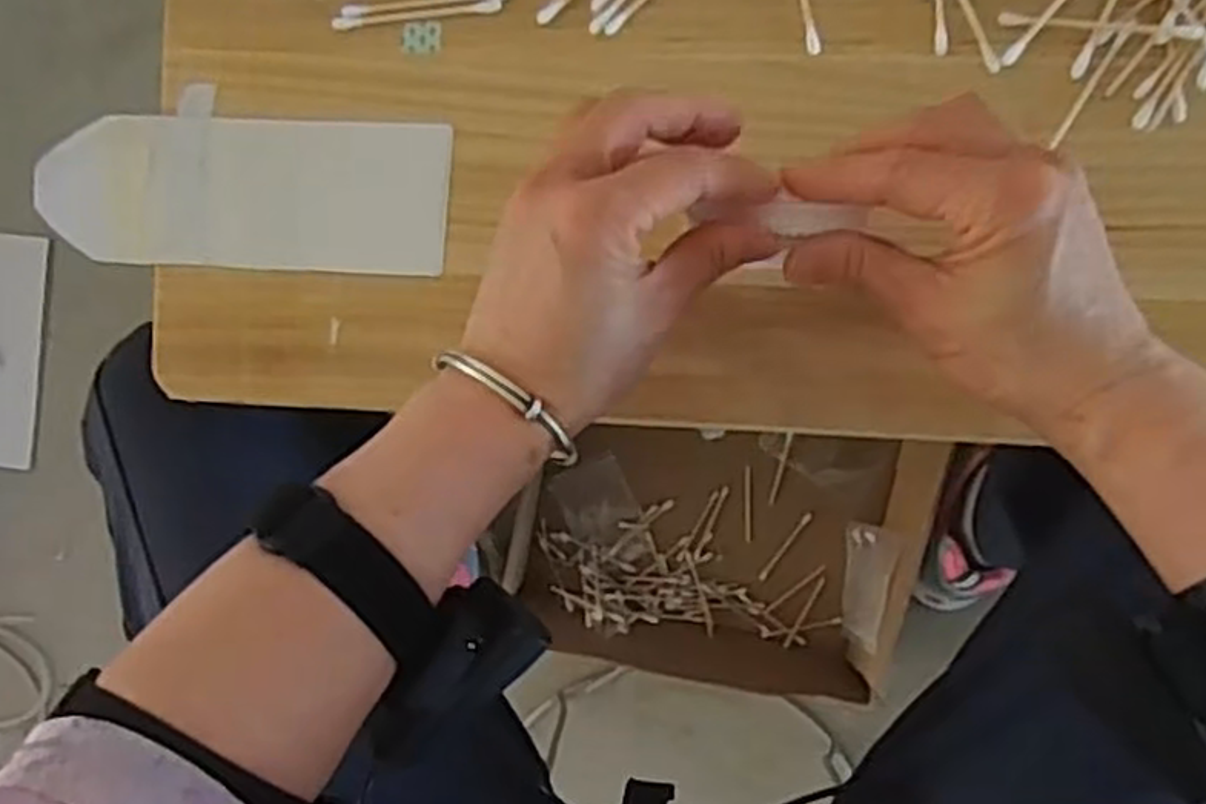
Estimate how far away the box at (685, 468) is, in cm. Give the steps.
Edges: (495, 525), (918, 566)
True size ≈ 36.2 cm
Size in pixels = √((918 − 495)² + (566 − 525)²) = 425 px
Focal length ≈ 1080 px
Distance from the camera = focal length × true size / size in pixels = 1080 × 36.2 / 425 = 92.0 cm
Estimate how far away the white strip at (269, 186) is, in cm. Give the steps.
Edges: (33, 188), (448, 202)
True size ≈ 18.5 cm
Size in pixels = √((448 − 33)² + (202 − 188)²) = 415 px
Distance from the camera = focal length × true size / size in pixels = 1080 × 18.5 / 415 = 48.1 cm
